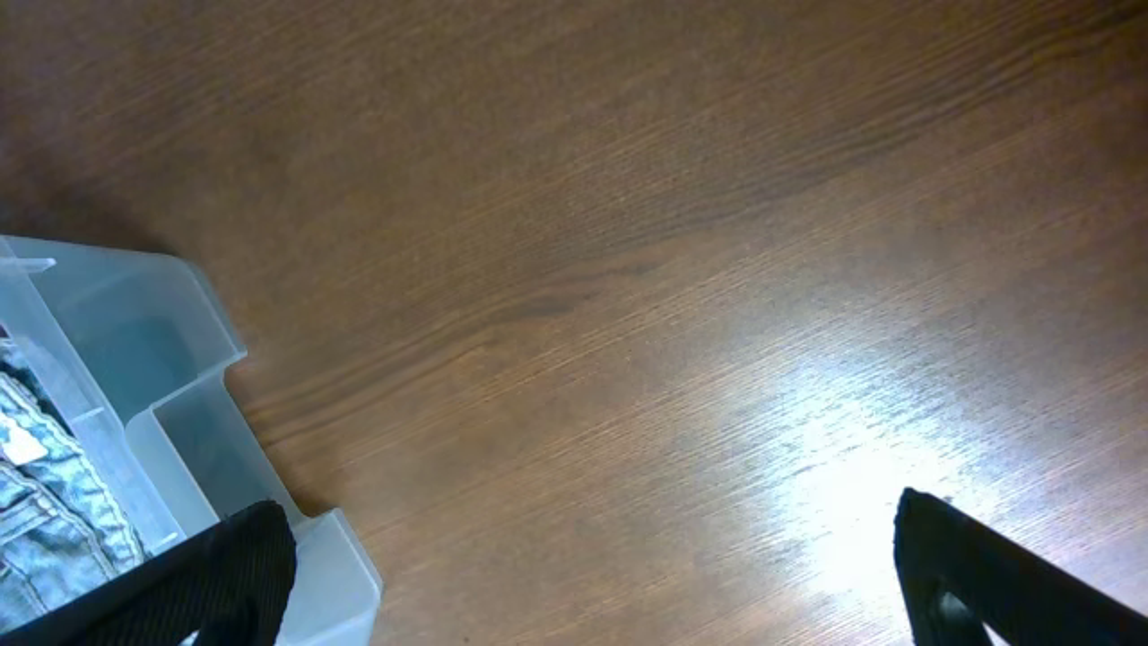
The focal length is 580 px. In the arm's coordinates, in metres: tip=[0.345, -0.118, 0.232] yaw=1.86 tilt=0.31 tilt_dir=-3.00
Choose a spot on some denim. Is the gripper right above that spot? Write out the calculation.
Denim: pixel (69, 541)
Where the gripper would land: (550, 332)
Gap right in the picture: about -0.199 m
Gap up in the picture: about -0.074 m
Picture right, in the arm's axes = (cos(yaw), sin(yaw)) = (cos(1.86), sin(1.86)) = (-0.285, 0.958)
Picture up, in the arm's axes = (-sin(yaw), cos(yaw)) = (-0.958, -0.285)
Move = gap right * picture right + gap up * picture up = -0.199 * (-0.285, 0.958) + (-0.074) * (-0.958, -0.285) = (0.128, -0.170) m
Target = tip + move = (0.345, -0.118) + (0.128, -0.170) = (0.473, -0.288) m
Distance to move = sqrt(0.128^2 + (-0.170)^2) = 0.213 m
Lined up (within 0.02 m)? 0.213 >= 0.02, so no
